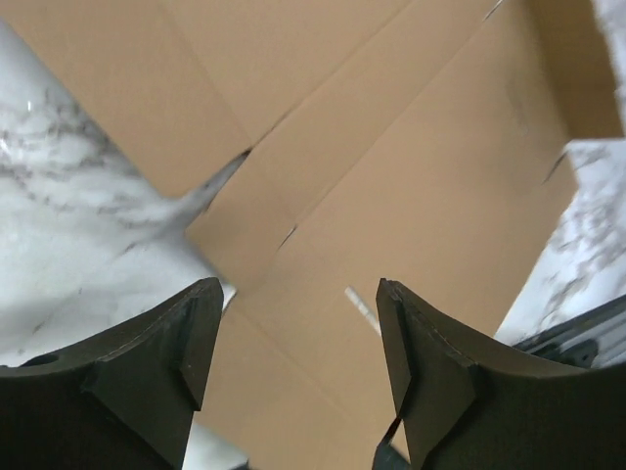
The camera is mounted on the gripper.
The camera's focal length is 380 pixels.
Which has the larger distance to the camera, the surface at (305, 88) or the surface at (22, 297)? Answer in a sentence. Depth comparison of the surface at (305, 88) and the surface at (22, 297): the farther is the surface at (305, 88).
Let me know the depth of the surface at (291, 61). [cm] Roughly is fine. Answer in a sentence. The camera sees the surface at (291, 61) at a depth of 23 centimetres.
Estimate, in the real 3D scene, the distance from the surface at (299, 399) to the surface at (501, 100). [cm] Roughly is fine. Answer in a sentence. The vector from the surface at (299, 399) to the surface at (501, 100) has a length of 32 centimetres.
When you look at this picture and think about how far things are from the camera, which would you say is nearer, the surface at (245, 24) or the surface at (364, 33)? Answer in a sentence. Of the two, the surface at (245, 24) and the surface at (364, 33), the one nearest the camera is the surface at (245, 24).
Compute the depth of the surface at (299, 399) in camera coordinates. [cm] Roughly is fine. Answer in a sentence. The surface at (299, 399) lies at roughly 26 centimetres from the camera.
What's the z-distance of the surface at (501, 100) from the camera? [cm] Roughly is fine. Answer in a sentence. From the viewpoint of this photo, the surface at (501, 100) is 36 centimetres away.
